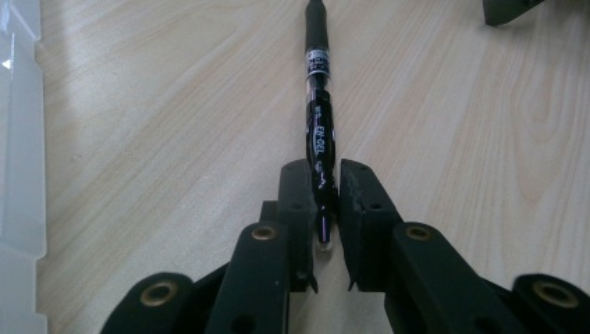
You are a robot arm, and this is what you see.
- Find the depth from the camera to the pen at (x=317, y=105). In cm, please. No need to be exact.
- The pen at (x=317, y=105) sits about 12 cm away.
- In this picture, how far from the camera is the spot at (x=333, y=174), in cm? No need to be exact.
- Roughly 10 cm.
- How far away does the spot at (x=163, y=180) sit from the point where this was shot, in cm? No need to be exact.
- It's about 11 cm away.
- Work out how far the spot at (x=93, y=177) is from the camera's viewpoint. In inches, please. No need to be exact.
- The camera is 4 in from the spot at (x=93, y=177).
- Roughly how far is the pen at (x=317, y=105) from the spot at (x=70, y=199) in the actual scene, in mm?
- Best guess: 98 mm.
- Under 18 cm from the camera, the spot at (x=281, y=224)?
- Yes
